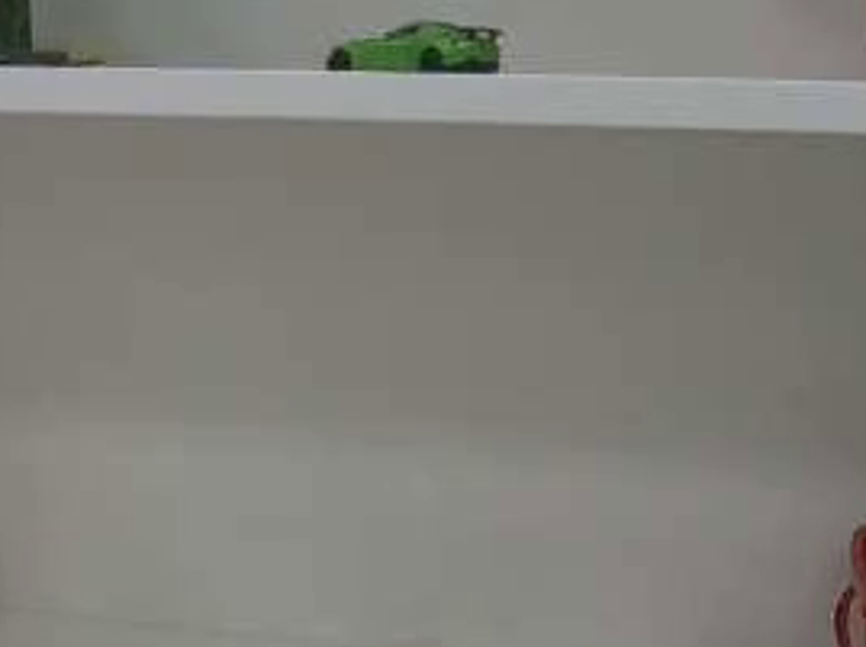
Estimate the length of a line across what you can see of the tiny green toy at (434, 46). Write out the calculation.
Actual size: about 7.4 cm
Edge pixels: (339, 46), (500, 46)
Apparent size = 500 - 339 = 161 px
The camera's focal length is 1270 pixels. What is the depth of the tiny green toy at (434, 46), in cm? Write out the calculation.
Distance from the camera = focal length * actual size / apparent size = 1270 * 7.4 / 161 = 58.4 cm
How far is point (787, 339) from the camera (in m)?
0.718
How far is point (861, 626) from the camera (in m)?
0.748
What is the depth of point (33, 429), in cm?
82.8
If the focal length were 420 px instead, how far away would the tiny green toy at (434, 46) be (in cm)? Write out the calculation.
Distance from the camera = focal length * actual size / apparent size = 420 * 7.4 / 161 = 19.3 cm
